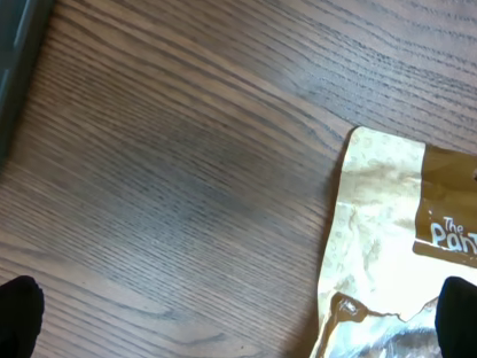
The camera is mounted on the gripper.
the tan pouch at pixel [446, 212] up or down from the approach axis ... Down.
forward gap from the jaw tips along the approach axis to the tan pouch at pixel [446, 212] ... 4.0 inches.
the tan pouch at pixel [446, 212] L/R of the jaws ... Right.
